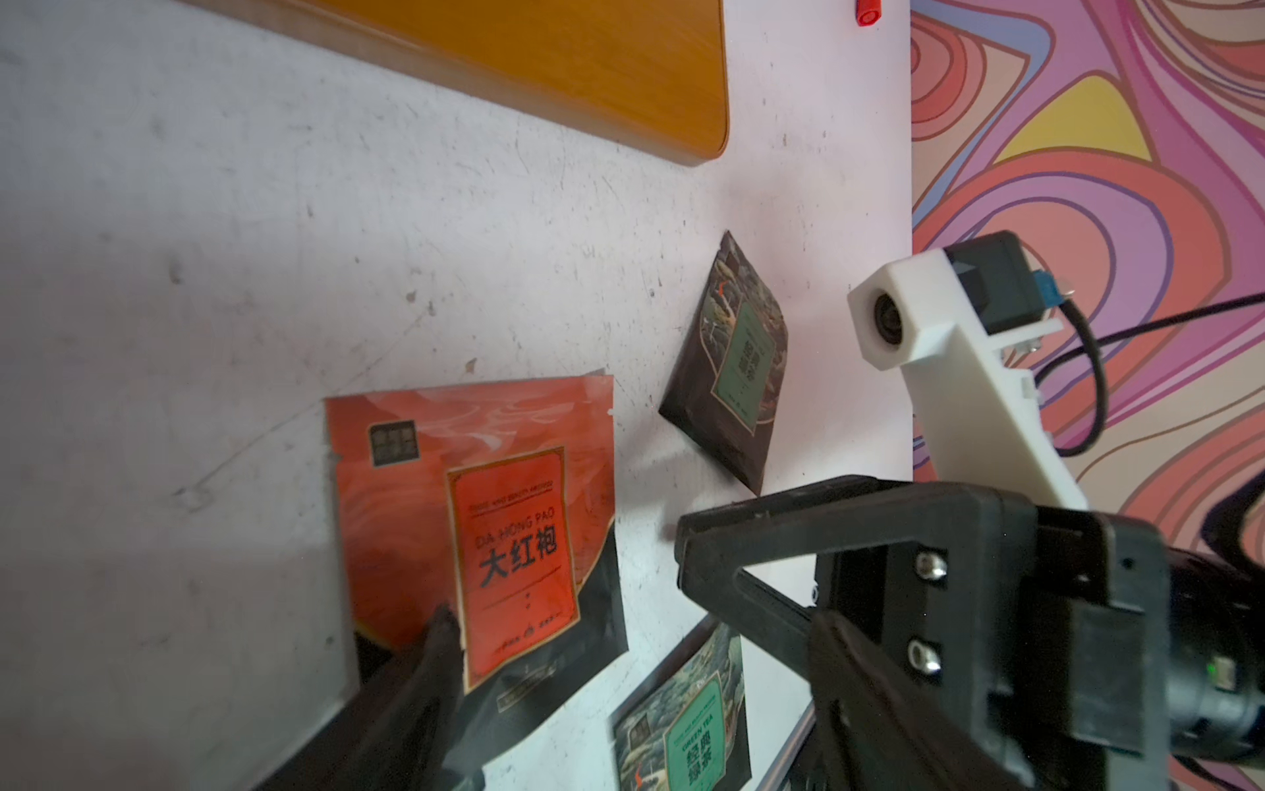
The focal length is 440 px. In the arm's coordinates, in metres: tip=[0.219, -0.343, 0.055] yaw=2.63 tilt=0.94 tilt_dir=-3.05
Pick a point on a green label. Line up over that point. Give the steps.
Green label: at (696, 734)
Going straight down, the gripper lands at: (529, 587)
Error right in the image: about 0.080 m
Error up in the image: about -0.080 m
Image right, in the arm's axes = (cos(yaw), sin(yaw)) = (cos(2.63), sin(2.63)) = (-0.872, 0.490)
Image up, in the arm's axes = (-sin(yaw), cos(yaw)) = (-0.490, -0.872)
Move = error right * image right + error up * image up = 0.080 * (-0.872, 0.490) + (-0.080) * (-0.490, -0.872) = (-0.031, 0.109) m
Goal = tip + move = (0.219, -0.343) + (-0.031, 0.109) = (0.188, -0.234) m
Distance to move = sqrt((-0.031)^2 + 0.109^2) = 0.113 m
Lined up before moving (within 0.02 m)? 0.113 >= 0.02, so no
